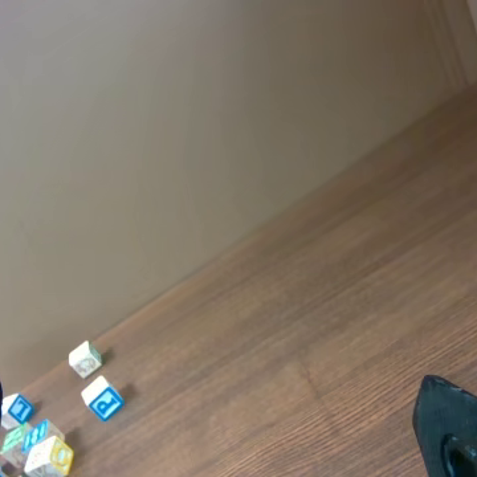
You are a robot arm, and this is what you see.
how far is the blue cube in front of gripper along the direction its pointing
Approx. 0.268 metres
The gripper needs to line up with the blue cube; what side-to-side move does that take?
0.113 metres left
